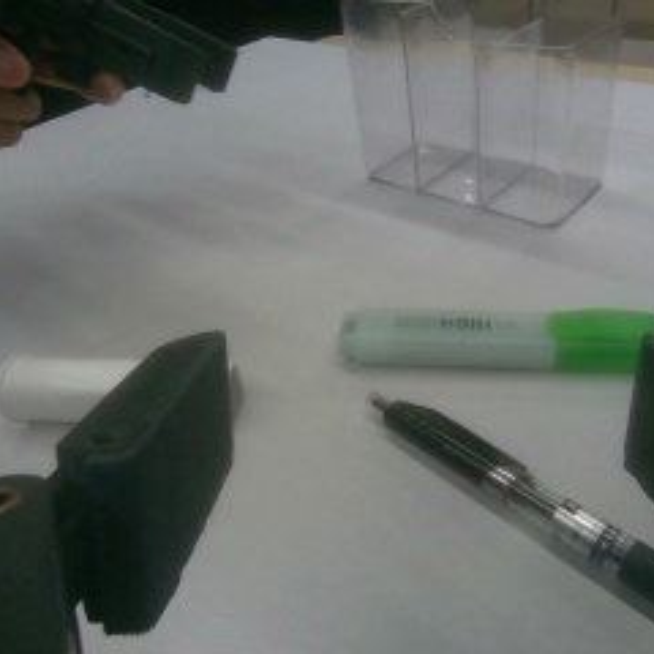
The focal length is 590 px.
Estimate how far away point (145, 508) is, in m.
0.07
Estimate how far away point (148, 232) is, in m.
0.35
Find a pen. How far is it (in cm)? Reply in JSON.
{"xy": [587, 538], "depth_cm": 16.1}
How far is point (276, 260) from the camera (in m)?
0.31
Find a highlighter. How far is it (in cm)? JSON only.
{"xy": [587, 339], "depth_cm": 21.3}
